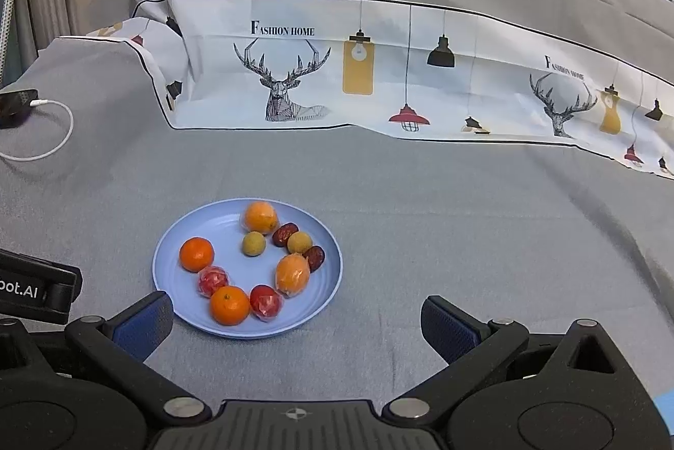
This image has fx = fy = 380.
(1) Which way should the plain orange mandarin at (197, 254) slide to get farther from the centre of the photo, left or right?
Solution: left
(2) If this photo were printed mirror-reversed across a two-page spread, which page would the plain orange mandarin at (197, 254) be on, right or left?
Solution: right
